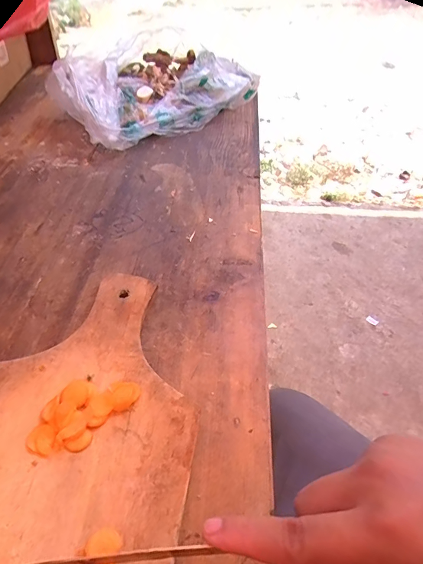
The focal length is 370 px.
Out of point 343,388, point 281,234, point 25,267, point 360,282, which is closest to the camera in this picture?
point 25,267

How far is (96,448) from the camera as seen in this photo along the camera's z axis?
0.246 meters

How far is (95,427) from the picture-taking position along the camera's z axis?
0.253 m

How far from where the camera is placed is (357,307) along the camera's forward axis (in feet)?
4.408

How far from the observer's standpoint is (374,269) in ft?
4.841

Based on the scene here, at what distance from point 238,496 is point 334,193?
171.0cm

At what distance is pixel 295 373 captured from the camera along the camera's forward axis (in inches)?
46.88

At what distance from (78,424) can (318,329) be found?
3.735 ft

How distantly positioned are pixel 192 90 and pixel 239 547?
1.832ft

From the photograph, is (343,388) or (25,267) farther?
(343,388)

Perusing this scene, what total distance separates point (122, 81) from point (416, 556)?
0.598 metres

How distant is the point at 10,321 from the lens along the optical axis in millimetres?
321

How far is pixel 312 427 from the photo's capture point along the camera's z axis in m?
0.535

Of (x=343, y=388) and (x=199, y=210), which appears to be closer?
(x=199, y=210)

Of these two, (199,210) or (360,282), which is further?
(360,282)

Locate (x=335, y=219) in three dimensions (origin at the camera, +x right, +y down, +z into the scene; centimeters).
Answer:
(55.6, -28.2, 165.6)

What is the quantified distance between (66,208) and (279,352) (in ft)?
3.104

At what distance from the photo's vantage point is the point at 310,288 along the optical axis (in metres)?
1.398

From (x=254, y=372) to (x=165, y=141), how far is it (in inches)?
14.47

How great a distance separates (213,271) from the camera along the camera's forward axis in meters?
0.372

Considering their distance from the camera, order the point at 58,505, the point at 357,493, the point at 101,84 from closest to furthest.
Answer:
the point at 357,493 → the point at 58,505 → the point at 101,84

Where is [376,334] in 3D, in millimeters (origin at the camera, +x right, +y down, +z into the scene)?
(571, 181, 1280)

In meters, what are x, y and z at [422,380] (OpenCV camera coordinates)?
(0.669, 0.312, 1.172)
